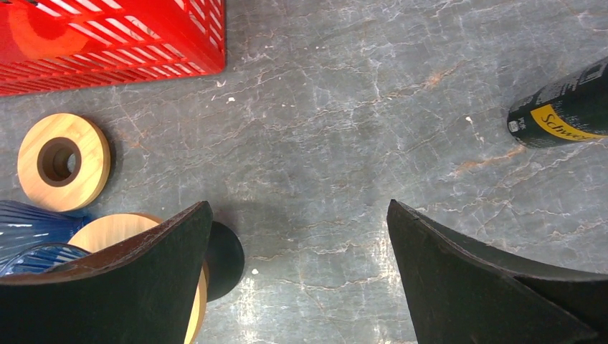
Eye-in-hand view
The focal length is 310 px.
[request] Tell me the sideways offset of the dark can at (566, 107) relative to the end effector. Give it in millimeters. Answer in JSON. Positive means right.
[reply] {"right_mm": 203}
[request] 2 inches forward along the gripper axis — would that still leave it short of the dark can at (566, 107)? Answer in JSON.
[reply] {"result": true}
